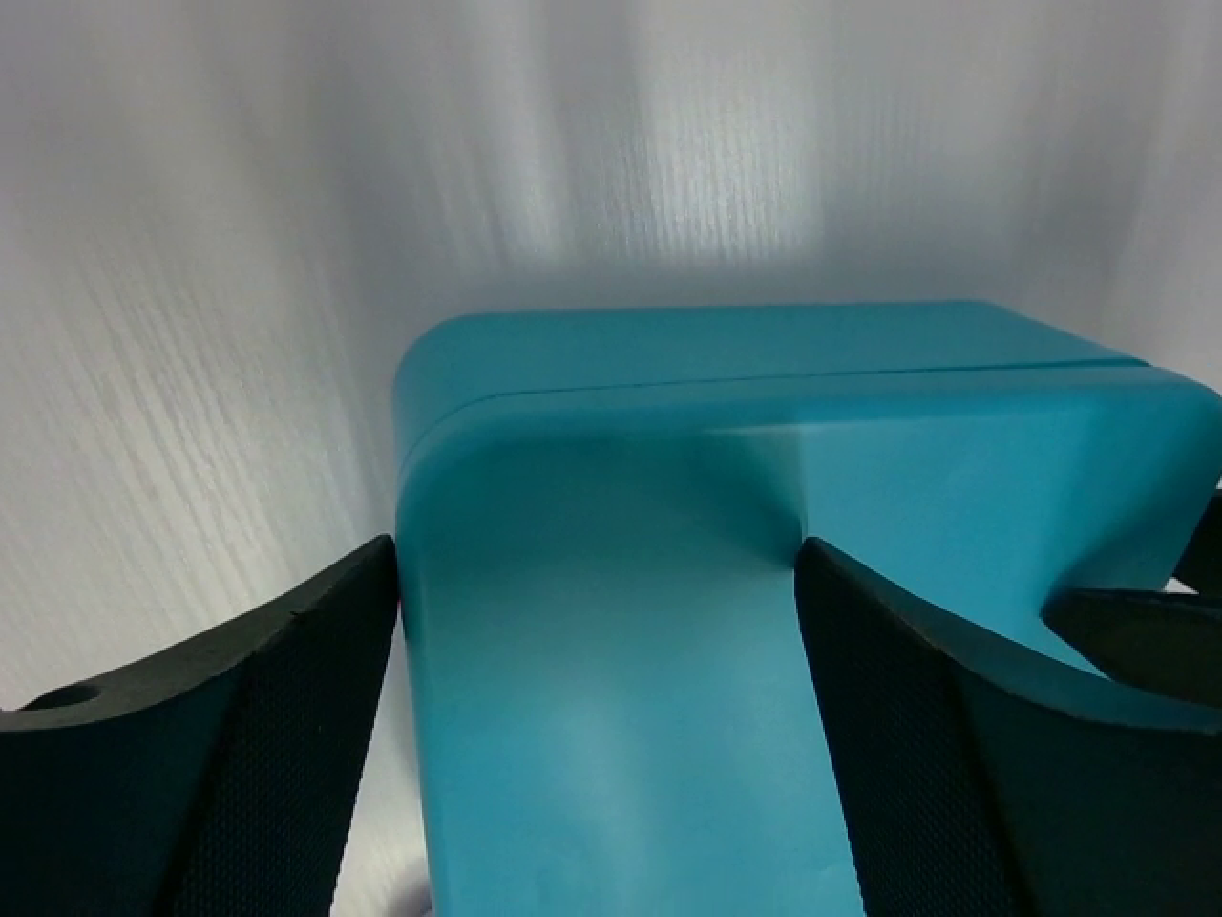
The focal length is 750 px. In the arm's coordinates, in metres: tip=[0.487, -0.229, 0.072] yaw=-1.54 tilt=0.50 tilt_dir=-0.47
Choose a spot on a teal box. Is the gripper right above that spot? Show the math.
Teal box: pixel (617, 476)
Going straight down, the gripper lands at: (596, 554)
Gap right in the picture ≈ 0.000 m
Gap up in the picture ≈ 0.024 m
Picture right, in the arm's axes = (cos(yaw), sin(yaw)) = (cos(-1.54), sin(-1.54)) = (0.031, -1.000)
Picture up, in the arm's axes = (-sin(yaw), cos(yaw)) = (1.000, 0.031)
Move = gap right × picture right + gap up × picture up = 0.000 × (0.031, -1.000) + 0.024 × (1.000, 0.031) = (0.024, 0.001) m
New position = tip + move = (0.487, -0.229) + (0.024, 0.001) = (0.511, -0.228) m
Length of the move = √(0.024² + 0.001²) = 0.024 m
Lined up (within 0.02 m)? 0.024 ≥ 0.02, so no
